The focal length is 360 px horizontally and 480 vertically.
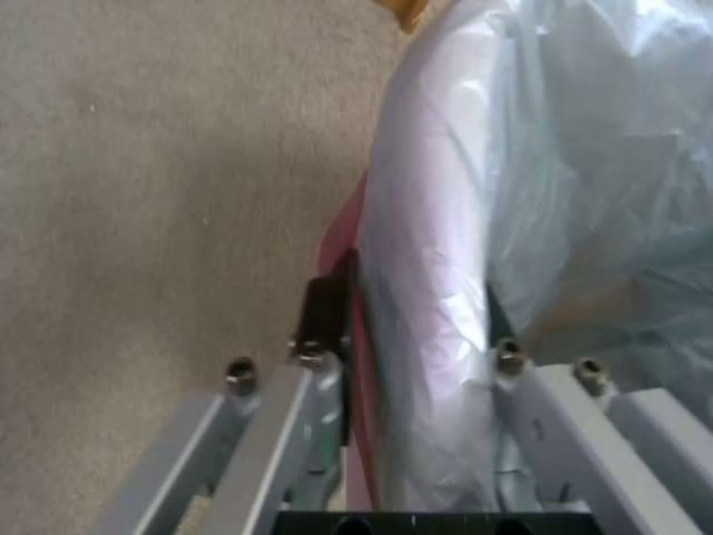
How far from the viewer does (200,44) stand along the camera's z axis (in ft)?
1.105

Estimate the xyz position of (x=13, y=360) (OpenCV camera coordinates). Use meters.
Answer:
(-0.242, 0.048, 0.252)

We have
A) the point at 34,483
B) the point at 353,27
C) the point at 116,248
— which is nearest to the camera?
the point at 34,483

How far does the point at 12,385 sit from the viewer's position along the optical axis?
0.818 feet

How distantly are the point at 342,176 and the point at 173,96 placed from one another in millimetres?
162

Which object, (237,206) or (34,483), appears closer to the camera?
(34,483)

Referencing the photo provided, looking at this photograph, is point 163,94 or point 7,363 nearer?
point 7,363

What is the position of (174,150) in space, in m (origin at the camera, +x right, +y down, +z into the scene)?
(-0.160, -0.077, 0.315)

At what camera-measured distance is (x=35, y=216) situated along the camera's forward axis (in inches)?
10.72

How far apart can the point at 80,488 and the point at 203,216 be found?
172 millimetres

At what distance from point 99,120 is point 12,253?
9.8 centimetres

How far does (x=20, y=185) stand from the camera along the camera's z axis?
0.894 feet

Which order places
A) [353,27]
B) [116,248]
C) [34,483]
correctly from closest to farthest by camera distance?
[34,483]
[116,248]
[353,27]

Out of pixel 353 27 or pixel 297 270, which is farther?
pixel 353 27

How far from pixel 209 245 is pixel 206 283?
2.5cm

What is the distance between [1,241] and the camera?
0.863ft

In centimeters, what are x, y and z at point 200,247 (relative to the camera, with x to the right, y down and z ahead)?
(-13.4, -1.3, 30.8)

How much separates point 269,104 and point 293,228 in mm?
96

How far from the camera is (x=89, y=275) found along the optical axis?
0.909 ft

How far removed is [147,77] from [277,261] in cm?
16.6

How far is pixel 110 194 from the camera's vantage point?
29.2cm

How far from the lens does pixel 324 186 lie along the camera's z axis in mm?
358

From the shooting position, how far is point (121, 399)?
0.878ft
